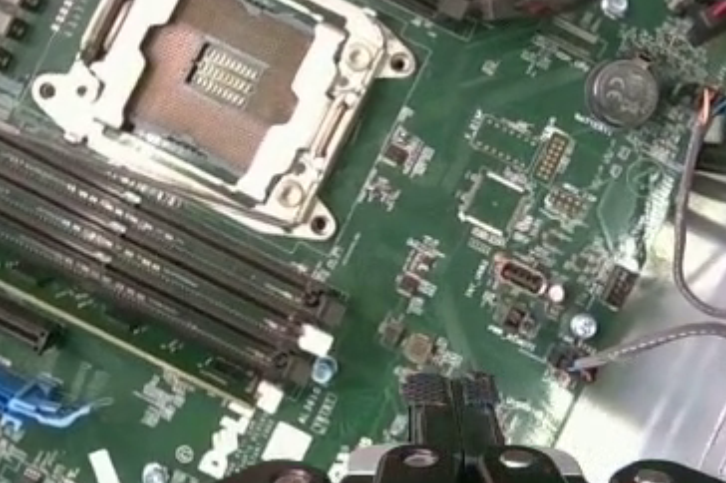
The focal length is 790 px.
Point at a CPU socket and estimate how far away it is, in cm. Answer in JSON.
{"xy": [218, 82], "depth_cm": 24.3}
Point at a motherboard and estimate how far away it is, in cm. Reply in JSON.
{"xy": [164, 158], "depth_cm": 24.2}
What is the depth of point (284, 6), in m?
0.243
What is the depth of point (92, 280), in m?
0.238
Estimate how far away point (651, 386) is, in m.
0.253
